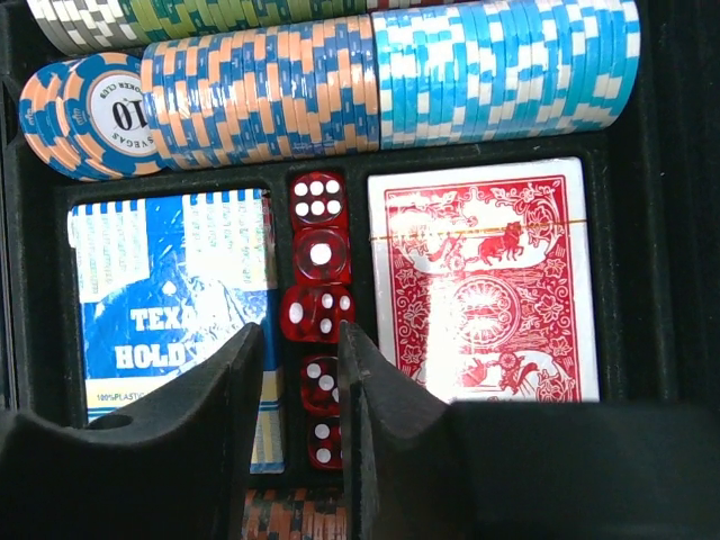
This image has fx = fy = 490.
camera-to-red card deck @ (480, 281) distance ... 0.152 meters
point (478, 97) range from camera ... 0.135 meters
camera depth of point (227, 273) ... 0.152 meters
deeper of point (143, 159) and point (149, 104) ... point (143, 159)
